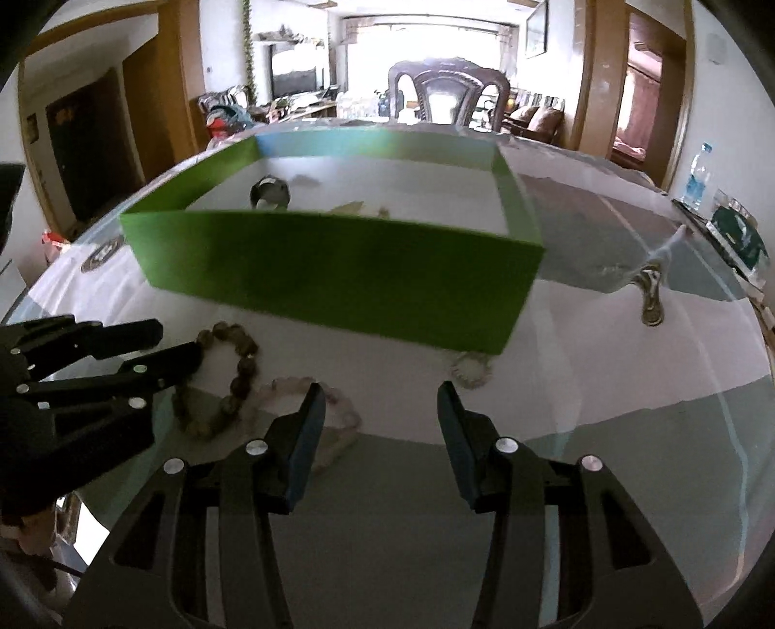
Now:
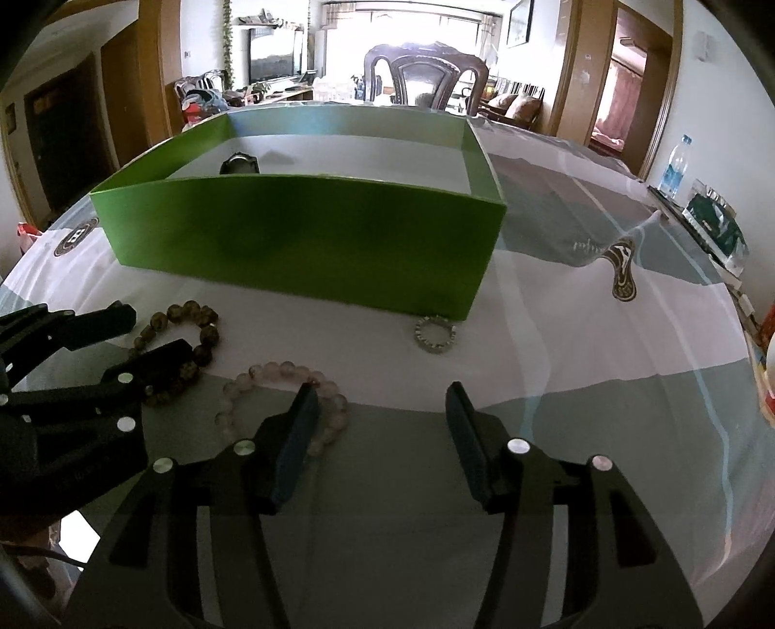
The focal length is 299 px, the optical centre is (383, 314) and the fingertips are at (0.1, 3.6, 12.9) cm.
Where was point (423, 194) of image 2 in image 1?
[459, 236]
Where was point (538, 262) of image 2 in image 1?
[568, 288]
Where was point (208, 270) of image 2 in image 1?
[240, 298]
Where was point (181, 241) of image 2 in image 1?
[212, 268]
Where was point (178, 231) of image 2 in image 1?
[208, 257]
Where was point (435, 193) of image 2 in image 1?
[472, 235]
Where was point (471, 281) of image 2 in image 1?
[507, 318]
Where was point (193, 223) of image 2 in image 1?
[226, 254]
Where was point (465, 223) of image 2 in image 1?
[503, 264]
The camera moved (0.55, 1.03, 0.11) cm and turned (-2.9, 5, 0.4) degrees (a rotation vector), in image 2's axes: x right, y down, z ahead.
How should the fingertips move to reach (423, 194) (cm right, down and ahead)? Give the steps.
In image 1: (459, 236)
Lens distortion: too large to triangulate
Estimated depth: about 11.1 cm
Right of the camera: about 1.6 cm
Down from the camera: about -4.8 cm
From the fingertips = (right, down, depth) - fingertips = (1.6, -4.8, 11.1) - (0.1, 3.6, 12.9) = (1.5, -8.4, -1.8) cm
Between the fingers? no
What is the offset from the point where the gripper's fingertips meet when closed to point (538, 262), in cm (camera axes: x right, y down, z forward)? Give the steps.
In image 1: (568, 288)
Lens distortion: too large to triangulate
Estimated depth: about 21.1 cm
Right of the camera: about 12.3 cm
Down from the camera: about -4.2 cm
From the fingertips = (right, down, depth) - fingertips = (12.3, -4.2, 21.1) - (0.1, 3.6, 12.9) = (12.2, -7.8, 8.2) cm
Between the fingers? no
